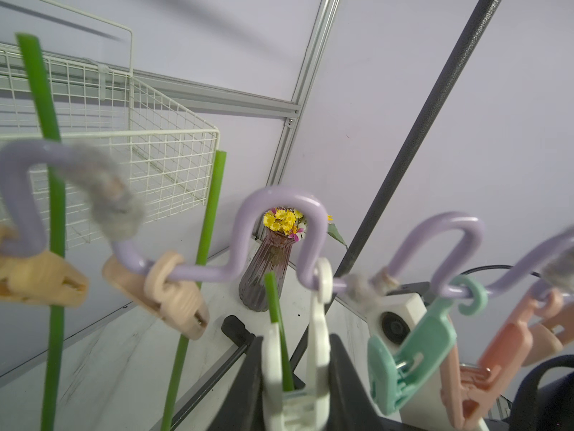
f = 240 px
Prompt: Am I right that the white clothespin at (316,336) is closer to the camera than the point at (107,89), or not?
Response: yep

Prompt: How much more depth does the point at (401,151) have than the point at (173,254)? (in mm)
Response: Estimated 163 mm.

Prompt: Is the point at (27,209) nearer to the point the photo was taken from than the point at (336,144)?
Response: yep

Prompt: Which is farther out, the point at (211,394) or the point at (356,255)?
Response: The farther one is the point at (211,394).

